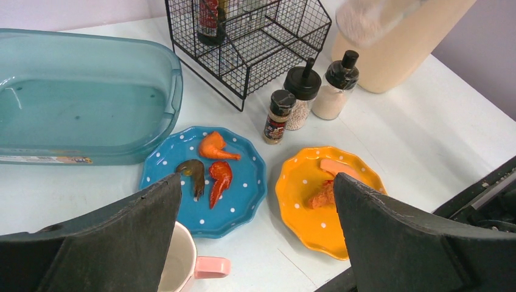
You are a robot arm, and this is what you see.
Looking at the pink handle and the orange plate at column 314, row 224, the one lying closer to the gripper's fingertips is the pink handle.
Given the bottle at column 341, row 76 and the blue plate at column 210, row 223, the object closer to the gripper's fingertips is the blue plate.
